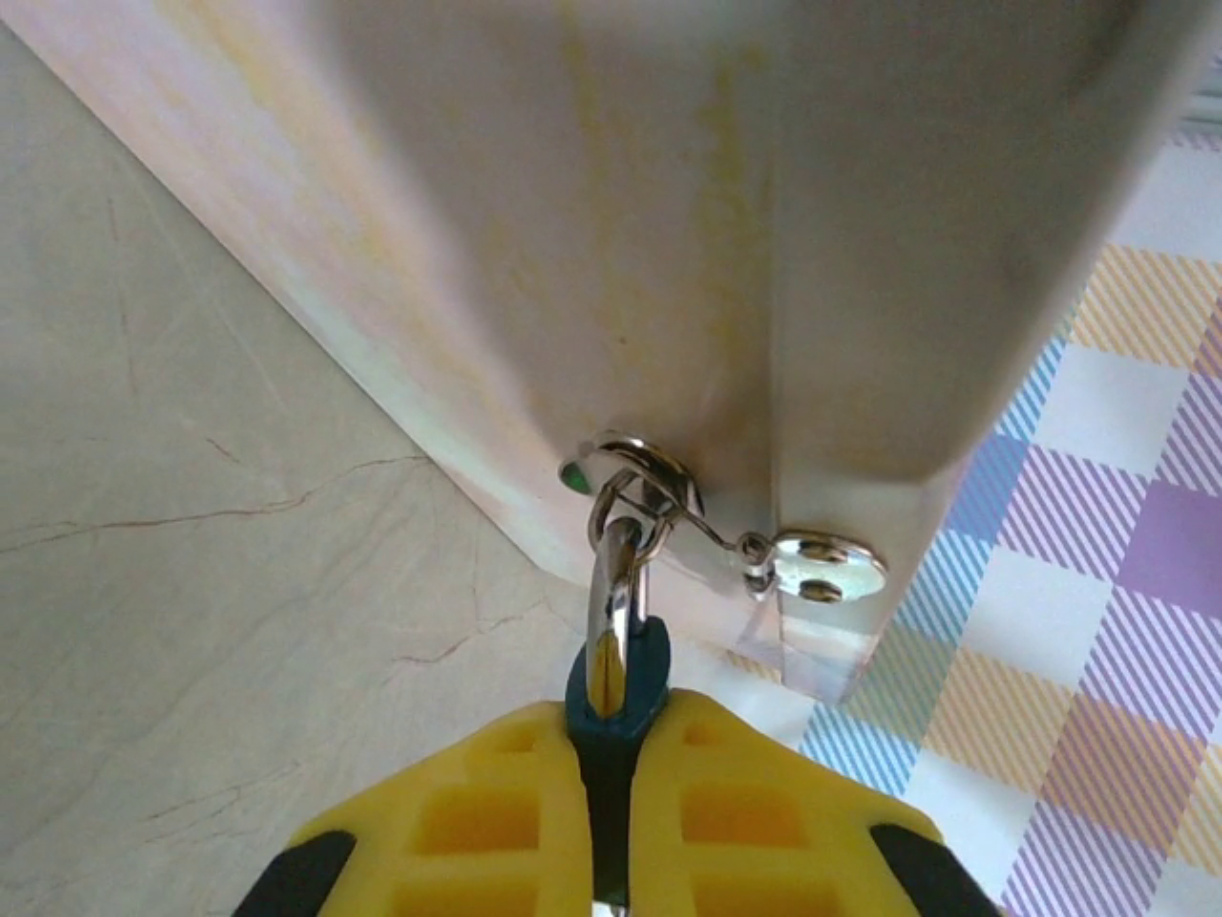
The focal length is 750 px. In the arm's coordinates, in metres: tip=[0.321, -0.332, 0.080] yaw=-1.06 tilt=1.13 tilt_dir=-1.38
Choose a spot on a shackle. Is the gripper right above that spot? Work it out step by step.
Shackle: at (619, 564)
Where the gripper would land: (252, 579)
Gap right in the picture ≈ 0.007 m
Gap up in the picture ≈ 0.027 m
Picture right, in the arm's axes = (cos(yaw), sin(yaw)) = (cos(-1.06), sin(-1.06)) = (0.489, -0.872)
Picture up, in the arm's axes = (-sin(yaw), cos(yaw)) = (0.872, 0.489)
Move = gap right · picture right + gap up · picture up = 0.007 · (0.489, -0.872) + 0.027 · (0.872, 0.489) = (0.027, 0.007) m
Goal = tip + move = (0.321, -0.332) + (0.027, 0.007) = (0.348, -0.325) m
Distance to move = √(0.027² + 0.007²) = 0.028 m
Lined up (within 0.02 m)? 0.028 ≥ 0.02, so no
